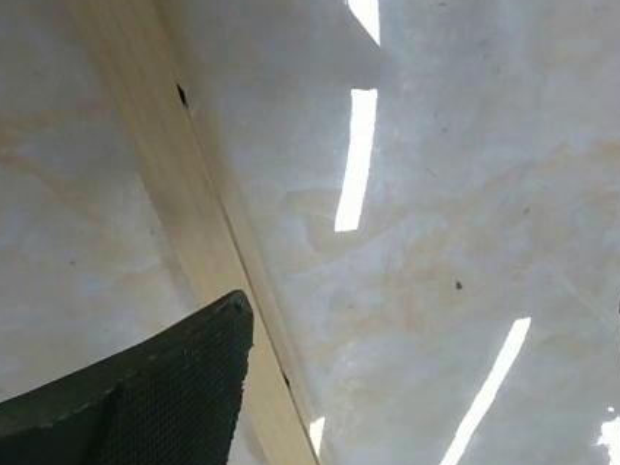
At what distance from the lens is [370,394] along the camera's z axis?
9.75 inches

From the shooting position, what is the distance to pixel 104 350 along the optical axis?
0.206 metres

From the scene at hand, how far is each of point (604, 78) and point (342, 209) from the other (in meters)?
0.099

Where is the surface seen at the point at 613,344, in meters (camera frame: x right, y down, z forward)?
(0.141, 0.053, 0.275)

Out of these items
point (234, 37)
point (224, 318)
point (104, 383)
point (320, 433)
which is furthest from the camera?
point (320, 433)

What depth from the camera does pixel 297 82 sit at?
17.6 centimetres

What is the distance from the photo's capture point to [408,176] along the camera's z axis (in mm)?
200

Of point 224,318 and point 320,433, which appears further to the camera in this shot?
point 320,433

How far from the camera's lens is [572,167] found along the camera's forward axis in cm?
21.5

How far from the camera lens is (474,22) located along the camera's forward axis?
178 mm

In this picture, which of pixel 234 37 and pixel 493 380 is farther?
pixel 493 380

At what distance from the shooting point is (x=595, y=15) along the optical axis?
0.608 feet

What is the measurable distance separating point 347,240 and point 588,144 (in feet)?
0.304

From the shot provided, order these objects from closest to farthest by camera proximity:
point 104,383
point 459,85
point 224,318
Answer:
point 104,383 → point 224,318 → point 459,85

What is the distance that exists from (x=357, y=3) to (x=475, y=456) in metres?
0.216

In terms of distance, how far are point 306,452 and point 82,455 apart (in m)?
0.170

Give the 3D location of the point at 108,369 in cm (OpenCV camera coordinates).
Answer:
(-3.0, 2.1, 10.5)

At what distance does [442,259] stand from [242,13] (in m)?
0.108

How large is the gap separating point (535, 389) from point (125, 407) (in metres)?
0.227

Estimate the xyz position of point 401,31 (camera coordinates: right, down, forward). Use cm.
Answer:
(2.6, -5.7, 17.5)

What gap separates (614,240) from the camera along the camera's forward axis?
0.240 metres

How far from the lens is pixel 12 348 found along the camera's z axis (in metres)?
0.198

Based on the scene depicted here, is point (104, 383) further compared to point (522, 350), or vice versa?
point (522, 350)
